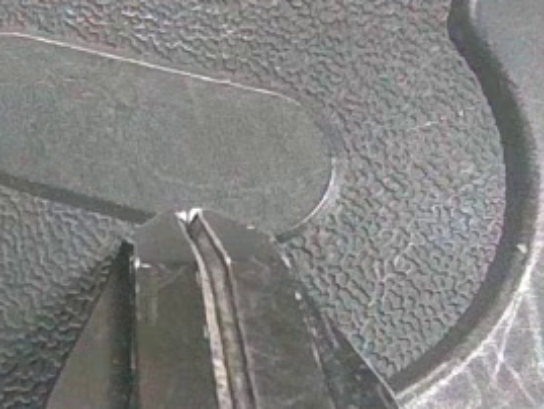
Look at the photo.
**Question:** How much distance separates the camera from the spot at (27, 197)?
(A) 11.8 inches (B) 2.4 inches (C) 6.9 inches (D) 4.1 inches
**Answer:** (D)

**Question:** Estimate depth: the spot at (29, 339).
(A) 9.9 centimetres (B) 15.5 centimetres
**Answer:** (A)

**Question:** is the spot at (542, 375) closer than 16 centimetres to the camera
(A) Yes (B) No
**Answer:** (A)

